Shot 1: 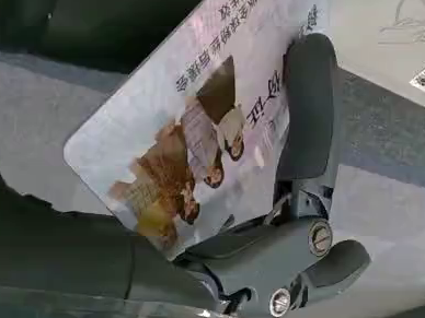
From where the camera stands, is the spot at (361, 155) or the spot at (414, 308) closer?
The spot at (361, 155), it seems.
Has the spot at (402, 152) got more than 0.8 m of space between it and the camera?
yes
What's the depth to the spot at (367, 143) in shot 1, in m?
Roughly 1.52 m from the viewpoint.
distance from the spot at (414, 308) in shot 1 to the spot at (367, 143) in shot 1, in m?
The distance is about 2.05 m.
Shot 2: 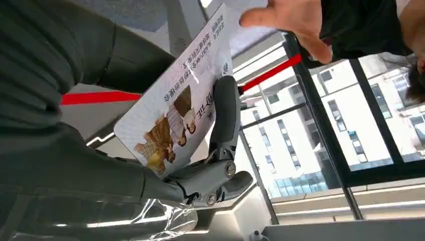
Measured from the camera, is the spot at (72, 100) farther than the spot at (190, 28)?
no
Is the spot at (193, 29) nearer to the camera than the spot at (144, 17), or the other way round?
That would be the spot at (193, 29).
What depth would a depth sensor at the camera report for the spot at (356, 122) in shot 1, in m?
Roughly 1.43 m.
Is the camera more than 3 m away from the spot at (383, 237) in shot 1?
no
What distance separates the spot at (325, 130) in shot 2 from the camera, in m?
The spot at (325, 130) in shot 2 sits about 2.99 m away.
